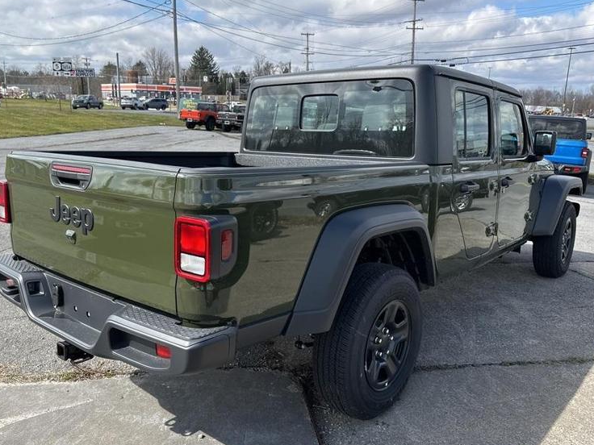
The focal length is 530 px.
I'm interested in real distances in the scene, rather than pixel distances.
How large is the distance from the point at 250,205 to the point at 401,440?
1.58m

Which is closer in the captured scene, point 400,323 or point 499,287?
point 400,323

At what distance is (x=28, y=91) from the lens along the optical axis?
7800cm

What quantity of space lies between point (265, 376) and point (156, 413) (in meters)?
0.77

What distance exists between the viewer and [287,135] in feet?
14.0

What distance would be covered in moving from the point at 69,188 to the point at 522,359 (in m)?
3.27

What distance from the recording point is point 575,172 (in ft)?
42.6

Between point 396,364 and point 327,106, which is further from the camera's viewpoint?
point 327,106

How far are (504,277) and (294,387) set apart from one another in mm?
3403

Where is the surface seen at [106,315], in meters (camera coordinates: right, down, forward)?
(-0.93, 0.45, 2.55)

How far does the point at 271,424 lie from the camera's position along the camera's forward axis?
2.97 m

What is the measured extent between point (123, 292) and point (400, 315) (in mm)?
1655

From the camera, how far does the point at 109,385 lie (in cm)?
332

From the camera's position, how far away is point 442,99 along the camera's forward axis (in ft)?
11.6

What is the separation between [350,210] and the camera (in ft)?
9.30

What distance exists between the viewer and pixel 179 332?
7.30 ft

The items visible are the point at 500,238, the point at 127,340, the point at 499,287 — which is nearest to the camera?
the point at 127,340

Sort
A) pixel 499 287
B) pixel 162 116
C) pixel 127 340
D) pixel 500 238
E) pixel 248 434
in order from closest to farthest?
pixel 127 340 → pixel 248 434 → pixel 500 238 → pixel 499 287 → pixel 162 116

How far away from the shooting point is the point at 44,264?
2958 mm

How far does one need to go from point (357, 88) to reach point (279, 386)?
209 cm

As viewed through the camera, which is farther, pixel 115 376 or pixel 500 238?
pixel 500 238

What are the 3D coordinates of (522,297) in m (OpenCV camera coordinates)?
(2.19, 0.73, 5.26)

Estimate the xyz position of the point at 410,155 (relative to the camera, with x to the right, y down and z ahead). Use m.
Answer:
(0.73, -0.44, 3.50)
